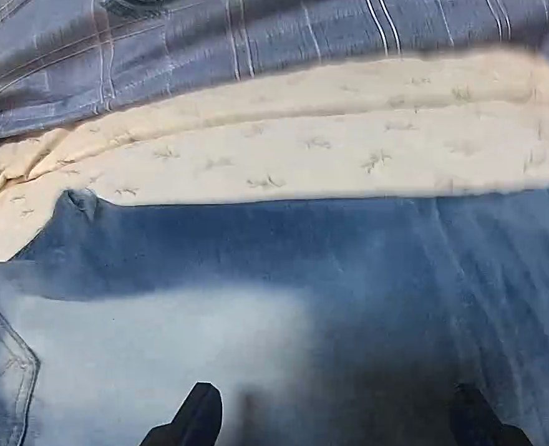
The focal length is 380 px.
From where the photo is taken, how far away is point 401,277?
0.162 meters

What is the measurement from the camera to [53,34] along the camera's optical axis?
35.3cm

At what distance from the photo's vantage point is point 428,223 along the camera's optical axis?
7.23 inches

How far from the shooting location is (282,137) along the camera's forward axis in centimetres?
28.5

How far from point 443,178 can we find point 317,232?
9.5 centimetres

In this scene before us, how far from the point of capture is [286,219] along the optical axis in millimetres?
200

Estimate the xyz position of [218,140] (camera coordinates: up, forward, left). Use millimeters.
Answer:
(66, 300, 45)

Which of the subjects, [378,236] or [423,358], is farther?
[378,236]

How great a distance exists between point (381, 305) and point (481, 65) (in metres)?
0.325

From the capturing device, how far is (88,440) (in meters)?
0.125

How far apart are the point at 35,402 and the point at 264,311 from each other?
4.60 inches

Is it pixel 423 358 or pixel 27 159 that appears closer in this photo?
pixel 423 358

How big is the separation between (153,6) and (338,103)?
252 mm

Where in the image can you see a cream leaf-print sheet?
(335, 141)

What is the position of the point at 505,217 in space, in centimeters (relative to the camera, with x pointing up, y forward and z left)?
(0.7, 17.8, -12.2)

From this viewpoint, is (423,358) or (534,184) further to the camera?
(534,184)

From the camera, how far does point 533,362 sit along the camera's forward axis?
0.118 meters

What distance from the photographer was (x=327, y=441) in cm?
11.5
